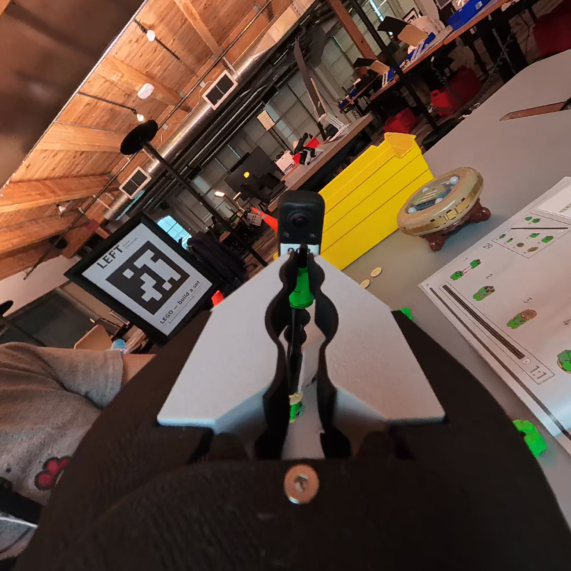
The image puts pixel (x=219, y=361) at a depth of 8.0 cm.
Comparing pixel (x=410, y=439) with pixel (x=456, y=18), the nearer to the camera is pixel (x=410, y=439).
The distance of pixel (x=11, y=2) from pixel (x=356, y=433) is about 360.4 cm.
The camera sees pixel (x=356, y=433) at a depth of 7.0 cm.
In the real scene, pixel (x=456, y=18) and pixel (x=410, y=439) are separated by 318.9 cm, point to point.
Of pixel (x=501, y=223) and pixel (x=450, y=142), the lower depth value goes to pixel (x=501, y=223).
